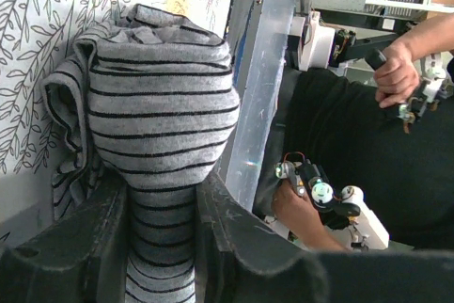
### i need the depth for the striped underwear
11.3 cm

### how much to nudge the hand left or right for the striped underwear
left 0.6 cm

